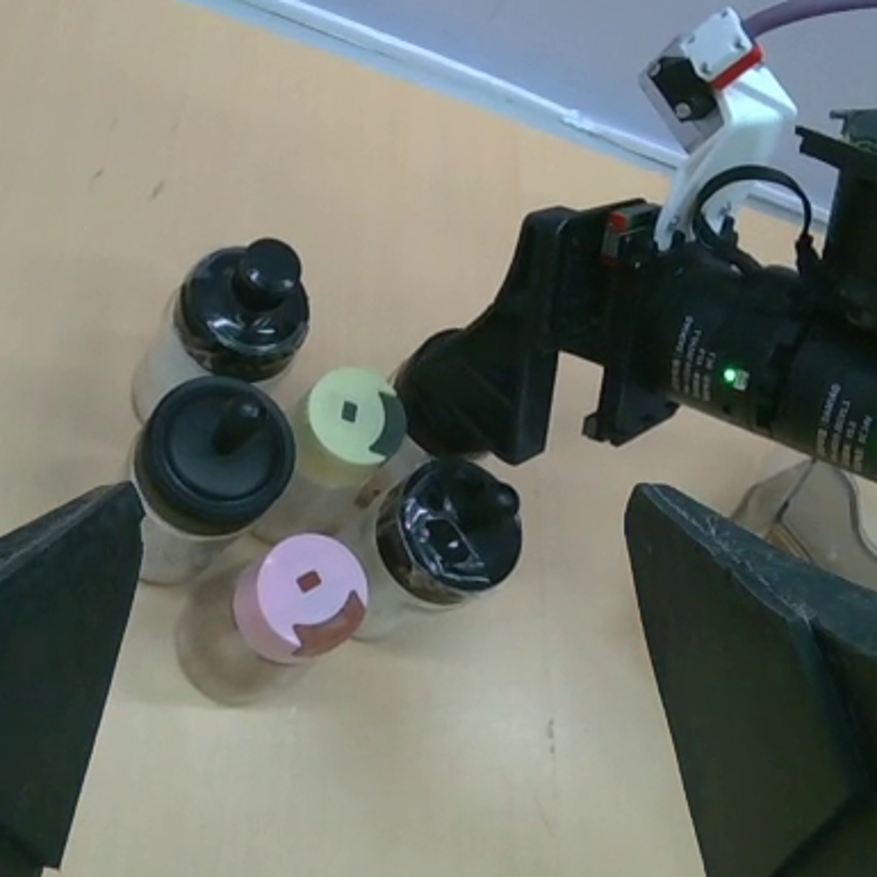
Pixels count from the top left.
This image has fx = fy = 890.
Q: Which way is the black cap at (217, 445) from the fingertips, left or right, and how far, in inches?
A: left: 2.8
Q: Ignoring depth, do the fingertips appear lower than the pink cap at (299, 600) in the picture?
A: no
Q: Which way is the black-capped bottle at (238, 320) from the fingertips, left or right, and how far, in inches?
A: left: 2.7
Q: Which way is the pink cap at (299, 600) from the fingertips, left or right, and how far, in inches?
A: left: 1.6
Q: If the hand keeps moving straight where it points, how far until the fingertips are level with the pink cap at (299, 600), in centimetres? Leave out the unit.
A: 7.7
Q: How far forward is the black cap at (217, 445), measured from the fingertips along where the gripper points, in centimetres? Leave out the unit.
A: 12.5
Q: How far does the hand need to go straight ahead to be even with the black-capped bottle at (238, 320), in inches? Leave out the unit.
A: 7.1
